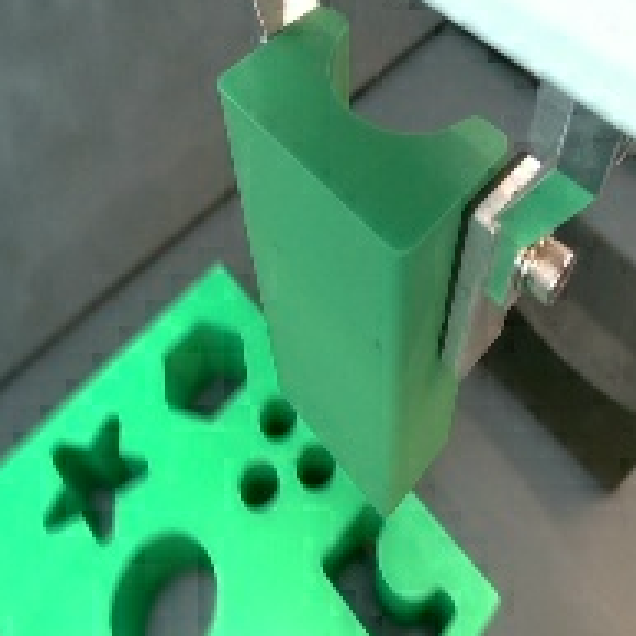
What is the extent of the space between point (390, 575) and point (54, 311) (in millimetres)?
278

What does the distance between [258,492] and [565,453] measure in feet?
0.657

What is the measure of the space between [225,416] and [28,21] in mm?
250

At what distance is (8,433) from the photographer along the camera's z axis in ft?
1.168

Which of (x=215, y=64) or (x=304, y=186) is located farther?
(x=215, y=64)

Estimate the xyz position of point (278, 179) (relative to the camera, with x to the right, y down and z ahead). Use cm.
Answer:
(-1.0, -2.6, 13.1)

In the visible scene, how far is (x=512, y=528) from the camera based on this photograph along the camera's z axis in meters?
0.309

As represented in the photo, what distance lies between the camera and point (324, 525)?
0.267m

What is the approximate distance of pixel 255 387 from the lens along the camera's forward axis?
30.5 cm

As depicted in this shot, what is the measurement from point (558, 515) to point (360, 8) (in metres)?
0.370

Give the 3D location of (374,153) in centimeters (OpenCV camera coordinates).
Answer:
(1.3, -2.8, 11.9)

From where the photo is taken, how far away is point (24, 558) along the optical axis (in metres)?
0.267

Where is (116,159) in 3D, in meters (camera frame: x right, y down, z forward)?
(-0.149, -0.088, 0.396)

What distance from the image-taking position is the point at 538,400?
13.04 inches

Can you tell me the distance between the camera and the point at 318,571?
256 mm

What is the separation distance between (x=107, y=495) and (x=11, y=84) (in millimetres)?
218

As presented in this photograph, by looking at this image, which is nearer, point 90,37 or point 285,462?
point 285,462

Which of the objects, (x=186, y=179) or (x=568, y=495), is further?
(x=186, y=179)

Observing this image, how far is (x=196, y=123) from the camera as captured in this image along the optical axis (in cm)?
42.1

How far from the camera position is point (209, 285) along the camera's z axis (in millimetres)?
340

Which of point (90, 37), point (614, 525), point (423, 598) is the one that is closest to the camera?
point (423, 598)

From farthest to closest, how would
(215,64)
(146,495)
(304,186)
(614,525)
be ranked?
(215,64) → (614,525) → (146,495) → (304,186)

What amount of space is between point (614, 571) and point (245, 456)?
226 millimetres
